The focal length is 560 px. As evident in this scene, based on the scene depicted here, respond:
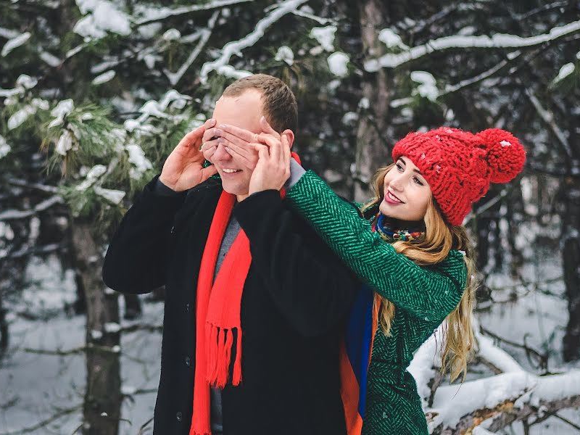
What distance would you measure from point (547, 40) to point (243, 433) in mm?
2796

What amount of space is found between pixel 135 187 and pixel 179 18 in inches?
68.2

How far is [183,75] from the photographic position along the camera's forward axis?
3763 mm

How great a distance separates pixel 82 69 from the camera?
3.94 m

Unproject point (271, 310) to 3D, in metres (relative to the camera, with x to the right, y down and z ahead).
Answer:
(-0.05, 0.24, 1.41)

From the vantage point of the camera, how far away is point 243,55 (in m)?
3.69

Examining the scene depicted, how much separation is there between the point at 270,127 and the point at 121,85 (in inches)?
110

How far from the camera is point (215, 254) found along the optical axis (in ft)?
4.89

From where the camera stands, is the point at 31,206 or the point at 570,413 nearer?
the point at 570,413

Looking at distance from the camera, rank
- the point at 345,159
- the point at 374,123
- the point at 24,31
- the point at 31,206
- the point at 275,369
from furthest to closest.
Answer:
the point at 31,206, the point at 345,159, the point at 24,31, the point at 374,123, the point at 275,369

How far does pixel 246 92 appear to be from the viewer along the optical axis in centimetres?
147

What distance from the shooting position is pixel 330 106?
16.3 ft

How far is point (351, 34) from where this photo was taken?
4715 mm

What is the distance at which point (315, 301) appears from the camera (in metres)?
1.30

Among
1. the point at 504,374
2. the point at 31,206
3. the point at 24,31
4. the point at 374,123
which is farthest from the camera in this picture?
the point at 31,206

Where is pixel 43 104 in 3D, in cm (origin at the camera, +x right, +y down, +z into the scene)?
(-136, -62, 307)

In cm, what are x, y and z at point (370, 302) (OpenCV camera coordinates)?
(21, 23, 148)

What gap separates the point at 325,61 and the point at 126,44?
181 cm

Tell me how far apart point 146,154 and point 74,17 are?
94.5 inches

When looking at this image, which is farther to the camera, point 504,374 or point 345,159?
point 345,159

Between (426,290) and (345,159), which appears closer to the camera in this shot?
(426,290)

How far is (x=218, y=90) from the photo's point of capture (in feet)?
9.62

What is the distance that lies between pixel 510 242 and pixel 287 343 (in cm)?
699
